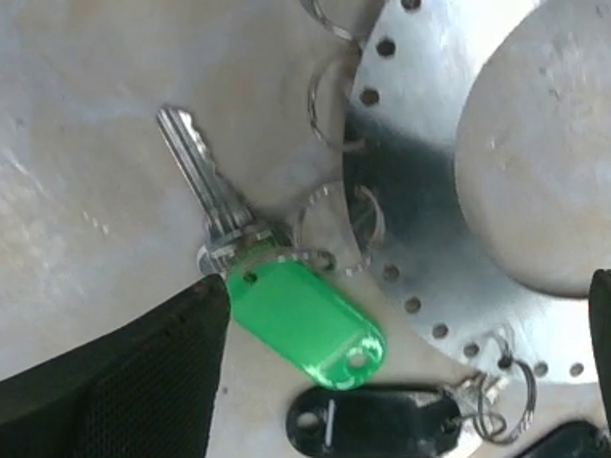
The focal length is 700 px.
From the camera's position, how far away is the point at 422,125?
0.160m

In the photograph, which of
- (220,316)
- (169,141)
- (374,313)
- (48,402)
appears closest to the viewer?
(48,402)

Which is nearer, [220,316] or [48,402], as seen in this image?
[48,402]

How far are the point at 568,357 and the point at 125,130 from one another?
0.429 feet

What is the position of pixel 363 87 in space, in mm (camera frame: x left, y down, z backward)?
(-13, -32, -156)

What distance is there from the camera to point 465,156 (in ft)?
0.548

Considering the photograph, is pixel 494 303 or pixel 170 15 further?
pixel 494 303

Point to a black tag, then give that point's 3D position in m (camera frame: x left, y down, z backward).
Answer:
(374, 423), at (-0.019, 0.053, -0.191)

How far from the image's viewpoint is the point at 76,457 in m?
0.080

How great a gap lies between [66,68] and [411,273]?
92mm

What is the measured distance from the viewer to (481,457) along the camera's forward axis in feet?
0.667

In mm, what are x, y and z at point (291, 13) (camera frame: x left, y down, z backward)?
(3, -47, -152)

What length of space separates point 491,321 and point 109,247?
3.86 inches

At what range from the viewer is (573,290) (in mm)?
183

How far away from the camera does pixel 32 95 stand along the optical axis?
0.157 m

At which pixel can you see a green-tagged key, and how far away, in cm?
(302, 319), 17.5 cm

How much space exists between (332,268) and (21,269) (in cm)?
7.2

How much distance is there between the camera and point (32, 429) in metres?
0.073

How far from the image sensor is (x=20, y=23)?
0.495 feet
